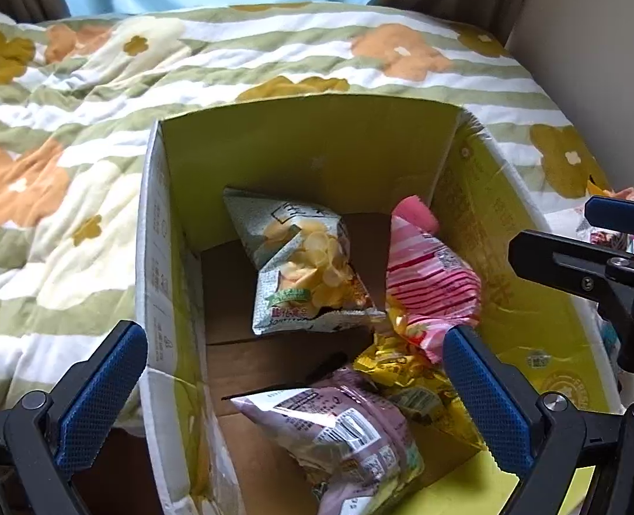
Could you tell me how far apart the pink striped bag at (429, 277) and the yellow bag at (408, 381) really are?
My estimate is 7.2 centimeters.

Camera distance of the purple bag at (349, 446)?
Approximately 17.4 centimeters.

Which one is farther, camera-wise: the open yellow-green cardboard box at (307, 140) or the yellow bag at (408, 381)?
My answer is the open yellow-green cardboard box.

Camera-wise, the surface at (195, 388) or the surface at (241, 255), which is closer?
Should be the surface at (195, 388).

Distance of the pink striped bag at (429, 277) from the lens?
Approximately 23.9 centimeters.

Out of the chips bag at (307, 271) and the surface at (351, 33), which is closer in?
The chips bag at (307, 271) is closer to the camera.

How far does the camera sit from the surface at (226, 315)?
Somewhere near 28.6 centimeters.

